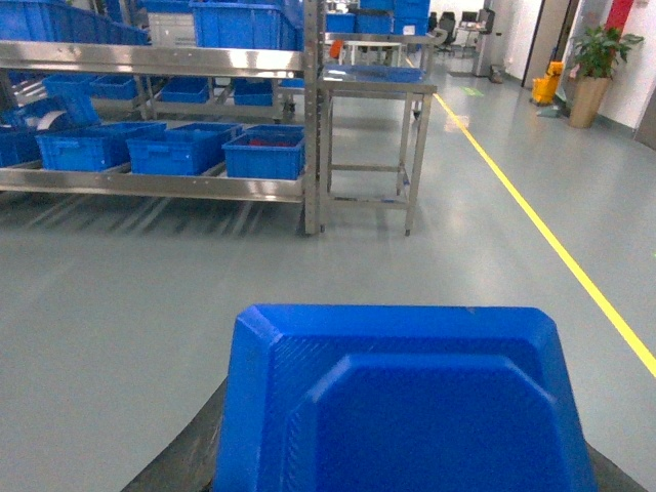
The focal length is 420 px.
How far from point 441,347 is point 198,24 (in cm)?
188.3

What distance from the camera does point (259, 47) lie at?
1639 millimetres

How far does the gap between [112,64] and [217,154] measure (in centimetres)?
67.7

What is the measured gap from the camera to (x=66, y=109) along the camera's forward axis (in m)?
2.413

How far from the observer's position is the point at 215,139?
220.5 centimetres

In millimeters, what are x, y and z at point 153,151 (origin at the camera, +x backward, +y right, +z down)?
(-1938, -863, -498)

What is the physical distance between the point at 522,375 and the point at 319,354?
32mm

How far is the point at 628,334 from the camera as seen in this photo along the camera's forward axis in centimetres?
163.5

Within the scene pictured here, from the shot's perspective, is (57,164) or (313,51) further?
(57,164)

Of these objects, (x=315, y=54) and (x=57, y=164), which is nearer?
(x=315, y=54)

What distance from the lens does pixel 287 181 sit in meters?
1.926

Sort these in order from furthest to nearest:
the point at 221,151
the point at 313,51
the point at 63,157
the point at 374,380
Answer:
the point at 221,151 > the point at 63,157 > the point at 313,51 > the point at 374,380

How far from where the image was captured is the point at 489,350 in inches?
2.71

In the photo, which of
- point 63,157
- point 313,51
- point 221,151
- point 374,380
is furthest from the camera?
point 221,151

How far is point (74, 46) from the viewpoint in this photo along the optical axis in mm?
1637

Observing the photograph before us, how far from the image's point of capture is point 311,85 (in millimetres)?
1792

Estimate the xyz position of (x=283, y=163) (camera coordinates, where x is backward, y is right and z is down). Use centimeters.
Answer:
(-191.9, -24.9, -43.3)

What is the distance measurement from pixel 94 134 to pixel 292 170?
4.053 feet

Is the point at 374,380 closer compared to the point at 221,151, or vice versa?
the point at 374,380

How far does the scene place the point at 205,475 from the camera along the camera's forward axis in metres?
0.068

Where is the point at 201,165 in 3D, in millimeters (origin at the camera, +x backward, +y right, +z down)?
(-2041, -669, -452)

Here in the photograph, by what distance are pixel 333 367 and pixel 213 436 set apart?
2.7 centimetres

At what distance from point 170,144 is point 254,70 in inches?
21.70
